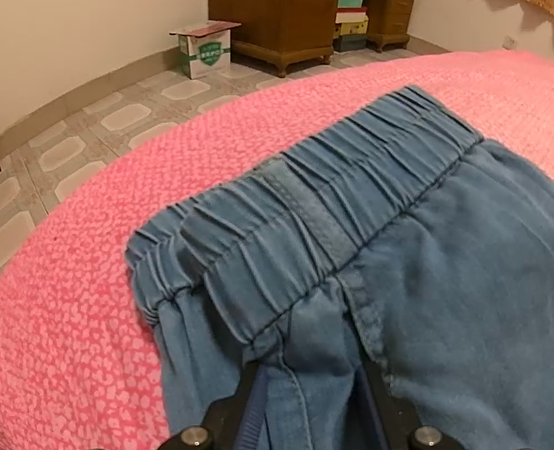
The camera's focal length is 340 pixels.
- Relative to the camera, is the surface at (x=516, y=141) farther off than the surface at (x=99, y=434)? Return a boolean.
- True
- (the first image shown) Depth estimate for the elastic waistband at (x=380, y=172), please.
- Approximately 13 centimetres.
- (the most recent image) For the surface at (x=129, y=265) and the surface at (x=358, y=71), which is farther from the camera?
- The surface at (x=358, y=71).
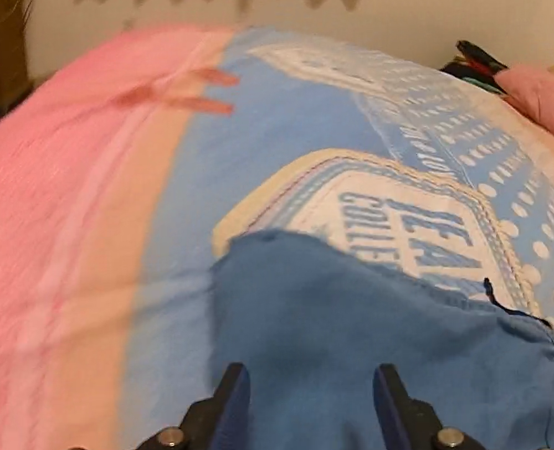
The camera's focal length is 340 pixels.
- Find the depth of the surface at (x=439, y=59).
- Approximately 175 centimetres.
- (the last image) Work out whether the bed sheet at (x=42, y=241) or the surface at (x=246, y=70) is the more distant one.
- The surface at (x=246, y=70).
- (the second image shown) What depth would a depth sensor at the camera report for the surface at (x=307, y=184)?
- Approximately 33 centimetres.
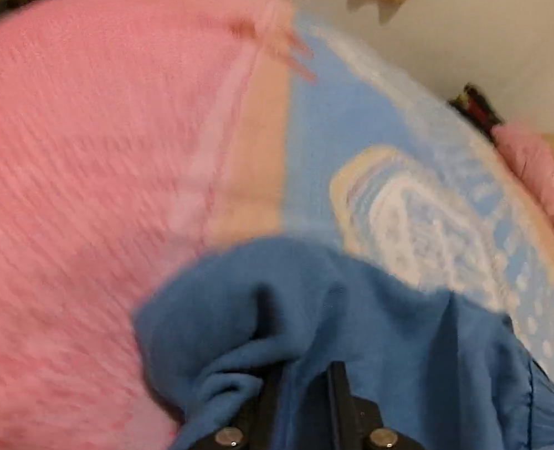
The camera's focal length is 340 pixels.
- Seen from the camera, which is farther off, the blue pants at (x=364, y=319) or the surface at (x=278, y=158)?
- The surface at (x=278, y=158).
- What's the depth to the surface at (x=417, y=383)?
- Approximately 14 centimetres.
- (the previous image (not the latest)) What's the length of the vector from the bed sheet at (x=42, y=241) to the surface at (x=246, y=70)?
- Approximately 46 centimetres.
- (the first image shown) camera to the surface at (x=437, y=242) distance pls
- Approximately 11 centimetres.
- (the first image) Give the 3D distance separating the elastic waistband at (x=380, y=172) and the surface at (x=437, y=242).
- Approximately 4 centimetres.
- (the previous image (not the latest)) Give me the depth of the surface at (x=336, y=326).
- Approximately 19 centimetres.
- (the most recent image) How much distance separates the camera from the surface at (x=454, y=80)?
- Approximately 185 centimetres.
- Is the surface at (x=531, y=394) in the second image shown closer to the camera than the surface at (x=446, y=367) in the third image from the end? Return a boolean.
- False
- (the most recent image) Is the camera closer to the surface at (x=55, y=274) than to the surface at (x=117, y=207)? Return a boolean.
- True
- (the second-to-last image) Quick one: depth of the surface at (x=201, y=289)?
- Approximately 22 centimetres.
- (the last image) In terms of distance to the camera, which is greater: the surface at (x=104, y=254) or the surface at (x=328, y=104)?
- The surface at (x=328, y=104).
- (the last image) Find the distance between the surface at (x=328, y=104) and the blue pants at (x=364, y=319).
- Approximately 34 centimetres.
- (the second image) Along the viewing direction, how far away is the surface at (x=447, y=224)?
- Approximately 34 centimetres.
